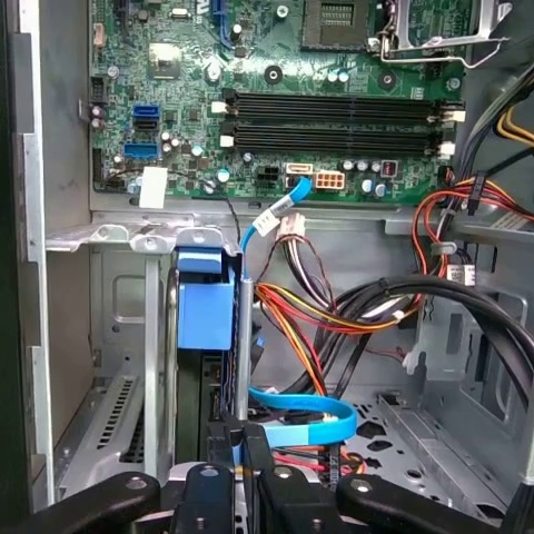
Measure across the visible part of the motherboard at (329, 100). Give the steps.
True size ≈ 24.5 cm
Endpoints: (89, 95), (461, 104)
Apparent size = √((461 − 89)² + (104 − 95)²) = 372 px
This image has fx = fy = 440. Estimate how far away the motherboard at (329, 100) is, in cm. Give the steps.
Depth = focal length × true size / apparent size = 440 × 24.5 / 372 = 29.0 cm
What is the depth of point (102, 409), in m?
0.28
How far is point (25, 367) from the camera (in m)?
0.16
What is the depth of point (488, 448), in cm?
25.6
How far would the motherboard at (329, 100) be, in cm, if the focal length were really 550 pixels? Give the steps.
Depth = focal length × true size / apparent size = 550 × 24.5 / 372 = 36.2 cm
